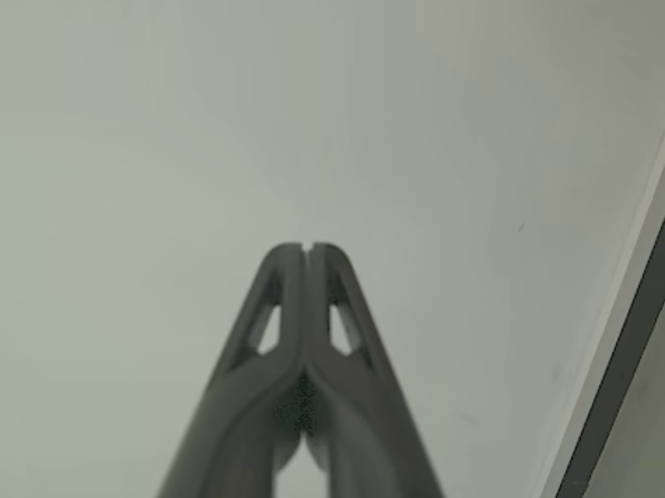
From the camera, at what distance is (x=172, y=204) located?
0.693m

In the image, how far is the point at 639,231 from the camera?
2.456 feet

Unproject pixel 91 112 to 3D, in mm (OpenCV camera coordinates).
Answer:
(-227, -129, 633)

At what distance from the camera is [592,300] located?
802 mm

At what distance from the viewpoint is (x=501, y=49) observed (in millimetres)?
636

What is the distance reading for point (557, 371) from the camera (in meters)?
0.857

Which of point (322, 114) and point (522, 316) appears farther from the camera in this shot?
point (522, 316)

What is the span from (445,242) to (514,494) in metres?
0.439

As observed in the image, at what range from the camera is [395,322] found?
796mm

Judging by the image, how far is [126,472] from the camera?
88.8 cm

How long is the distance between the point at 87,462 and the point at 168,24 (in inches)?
22.38

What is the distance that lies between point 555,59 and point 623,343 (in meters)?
0.369

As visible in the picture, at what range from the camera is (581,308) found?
31.78 inches

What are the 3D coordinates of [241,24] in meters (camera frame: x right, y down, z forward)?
(-0.082, -0.202, 0.604)

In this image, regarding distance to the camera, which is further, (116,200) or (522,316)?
(522,316)

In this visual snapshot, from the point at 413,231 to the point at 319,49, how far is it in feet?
0.728

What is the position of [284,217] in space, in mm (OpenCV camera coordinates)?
(-50, -34, 711)

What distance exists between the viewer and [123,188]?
0.677 m

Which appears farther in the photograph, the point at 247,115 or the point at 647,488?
the point at 647,488

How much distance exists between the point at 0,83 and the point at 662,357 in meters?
0.773

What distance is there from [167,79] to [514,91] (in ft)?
1.083
